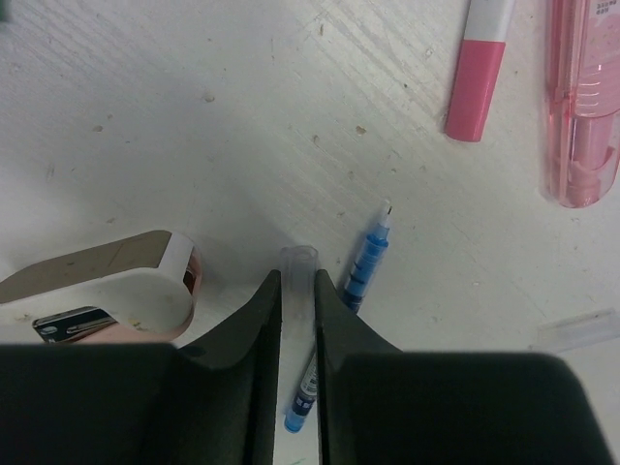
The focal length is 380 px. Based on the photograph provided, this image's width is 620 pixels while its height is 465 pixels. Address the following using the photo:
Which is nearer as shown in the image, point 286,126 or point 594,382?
point 286,126

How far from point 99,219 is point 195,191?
3.5cm

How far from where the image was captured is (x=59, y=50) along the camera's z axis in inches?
4.23

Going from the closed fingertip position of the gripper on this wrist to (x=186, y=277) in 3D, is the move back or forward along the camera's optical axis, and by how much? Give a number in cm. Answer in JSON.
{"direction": "back", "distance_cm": 2.5}

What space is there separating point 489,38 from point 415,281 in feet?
0.30

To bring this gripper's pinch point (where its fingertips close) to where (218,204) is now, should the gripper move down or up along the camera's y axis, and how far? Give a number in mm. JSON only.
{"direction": "up", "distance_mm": 35}

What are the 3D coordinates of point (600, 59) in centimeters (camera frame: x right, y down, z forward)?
(8.7, -5.4, 11.4)

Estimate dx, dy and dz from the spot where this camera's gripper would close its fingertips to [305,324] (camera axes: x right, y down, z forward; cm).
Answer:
(0.4, 1.4, 1.4)

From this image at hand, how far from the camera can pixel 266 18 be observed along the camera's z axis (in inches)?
4.33

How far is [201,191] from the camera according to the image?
0.430 feet

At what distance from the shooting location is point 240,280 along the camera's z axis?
0.15 m

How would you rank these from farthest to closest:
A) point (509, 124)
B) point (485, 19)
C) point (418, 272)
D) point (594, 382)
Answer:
point (594, 382) > point (418, 272) > point (509, 124) > point (485, 19)

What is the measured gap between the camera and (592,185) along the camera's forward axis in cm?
13.6

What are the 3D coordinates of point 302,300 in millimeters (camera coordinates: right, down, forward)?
(-5, 27, 157)

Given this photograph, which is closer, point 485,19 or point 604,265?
point 485,19

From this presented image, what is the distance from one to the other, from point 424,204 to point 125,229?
0.11 metres

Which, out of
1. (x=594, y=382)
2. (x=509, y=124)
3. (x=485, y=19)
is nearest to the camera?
(x=485, y=19)

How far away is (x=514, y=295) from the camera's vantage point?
170 millimetres

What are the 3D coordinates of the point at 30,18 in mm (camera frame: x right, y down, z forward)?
(-79, -60, 103)

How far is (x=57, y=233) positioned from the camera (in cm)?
13.1

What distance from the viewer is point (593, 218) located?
15.6 cm

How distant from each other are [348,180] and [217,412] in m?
0.10

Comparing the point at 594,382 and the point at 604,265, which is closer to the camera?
the point at 604,265

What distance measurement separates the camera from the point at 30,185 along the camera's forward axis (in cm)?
12.3

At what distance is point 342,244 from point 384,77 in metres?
0.06

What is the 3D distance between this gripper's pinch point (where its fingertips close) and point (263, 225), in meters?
0.03

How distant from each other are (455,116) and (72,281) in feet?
0.44
